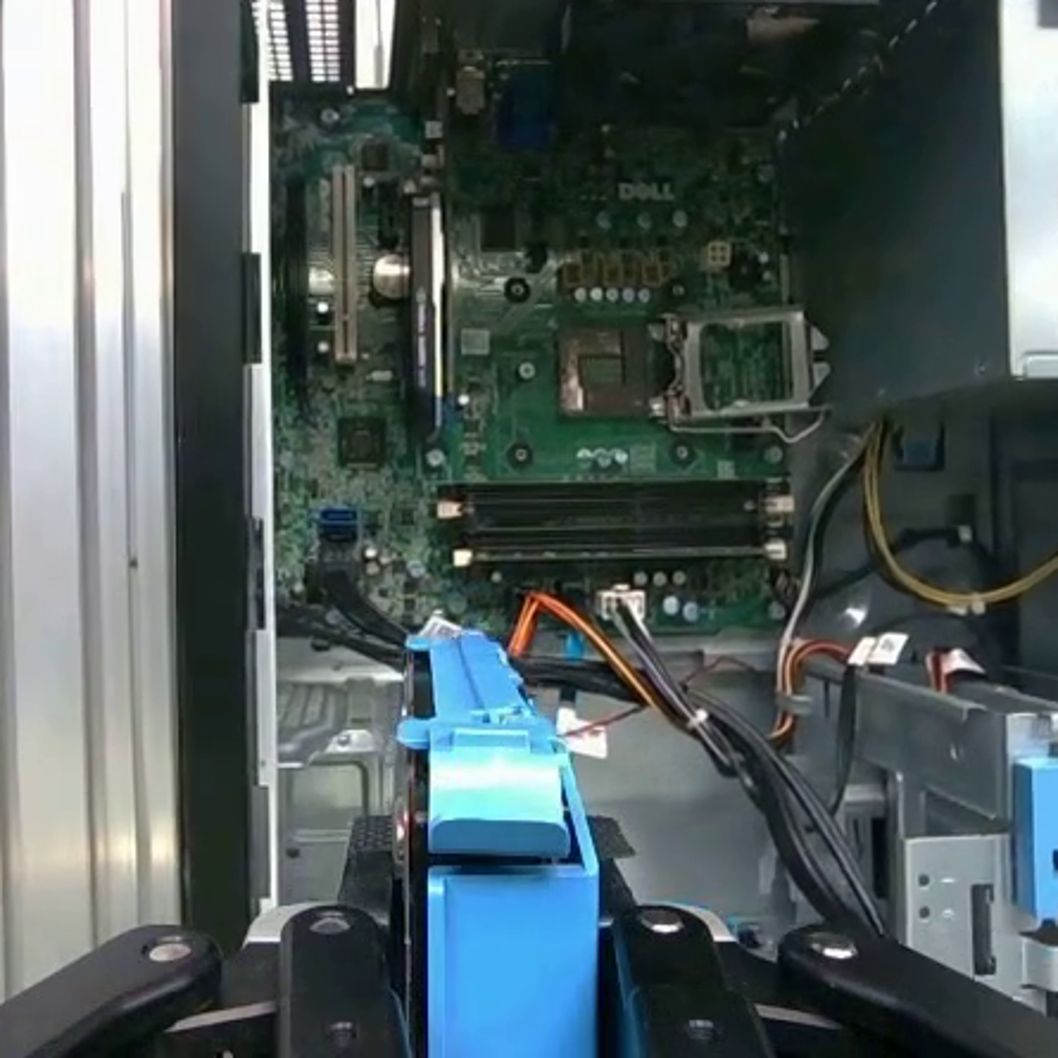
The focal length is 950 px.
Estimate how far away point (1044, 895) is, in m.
0.279
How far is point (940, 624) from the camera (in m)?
0.422
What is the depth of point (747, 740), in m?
0.369
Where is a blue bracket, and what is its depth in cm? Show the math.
Pixel: (509, 838)
Opposite edges: (431, 854), (589, 839)
Size in the image = √((589 - 431)² + (854 - 839)²) = 159 px
Actual size ≈ 2.1 cm
Depth = focal length × actual size / size in the image = 950 × 2.1 / 159 = 12.5 cm
